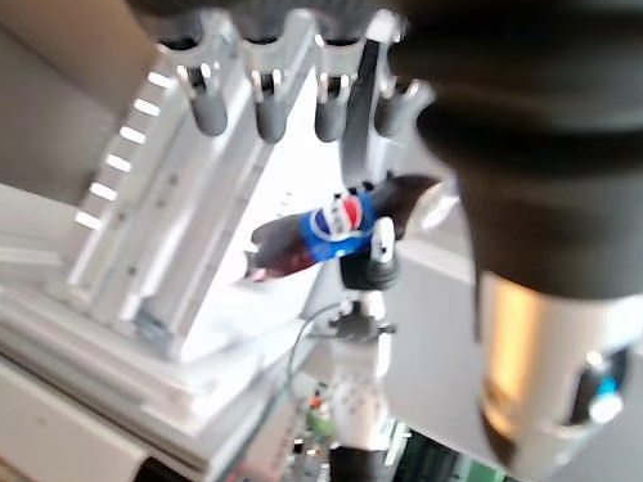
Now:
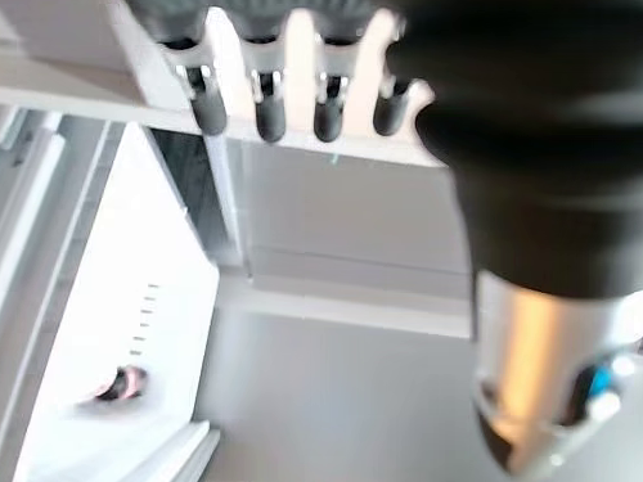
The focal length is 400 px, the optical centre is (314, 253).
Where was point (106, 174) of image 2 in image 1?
[302, 83]
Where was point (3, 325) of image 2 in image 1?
[209, 191]
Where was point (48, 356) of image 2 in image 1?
[238, 222]
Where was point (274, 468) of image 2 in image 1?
hidden
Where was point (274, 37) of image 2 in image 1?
on the gripper
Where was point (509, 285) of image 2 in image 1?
on the gripper
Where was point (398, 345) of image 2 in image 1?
hidden
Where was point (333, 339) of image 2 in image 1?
[440, 286]
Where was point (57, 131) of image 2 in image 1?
hidden
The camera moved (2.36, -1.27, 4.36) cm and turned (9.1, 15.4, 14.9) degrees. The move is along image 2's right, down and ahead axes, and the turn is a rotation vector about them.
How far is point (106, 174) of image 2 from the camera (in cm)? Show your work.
Same point in image 1: (302, 83)
Lens distortion: small
Without the rotation = (302, 83) rotated by (-9.1, -15.4, -14.9) degrees = (159, 169)
Parallax in x = 159 − 106 = 53 px
Pixels from centre = 159 − 314 = -155 px
Depth = (focal length × move right − pixels from centre × move ahead) / parallax = (400 × 2.36 − (-155) × 4.36) / 53 = (944 − (-675.8)) / 53 = 1619.8 / 53 = 30.6 cm
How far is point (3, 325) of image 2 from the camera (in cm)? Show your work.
Same point in image 1: (209, 191)
Lens distortion: small
Without the rotation = (209, 191) rotated by (-9.1, -15.4, -14.9) degrees = (78, 298)
Parallax in x = 78 − 3 = 75 px
Pixels from centre = 78 − 314 = -236 px
Depth = (focal length × move right − pixels from centre × move ahead) / parallax = (400 × 2.36 − (-236) × 4.36) / 75 = (944 − (-1028.96)) / 75 = 1972.96 / 75 = 26.3 cm
